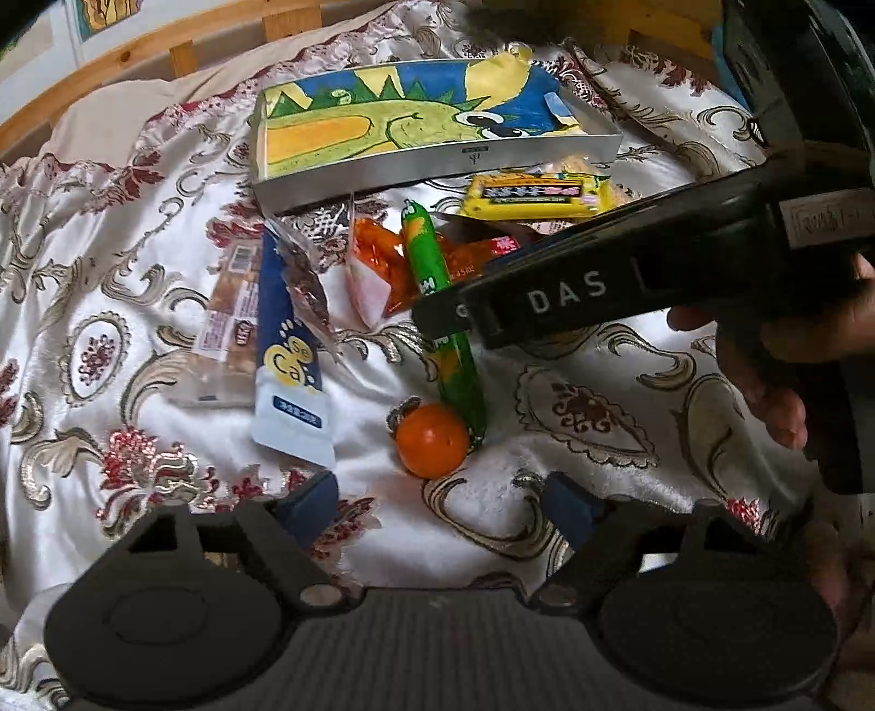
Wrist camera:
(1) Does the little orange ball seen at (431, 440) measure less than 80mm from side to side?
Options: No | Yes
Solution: Yes
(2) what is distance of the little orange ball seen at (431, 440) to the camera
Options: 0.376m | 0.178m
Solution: 0.178m
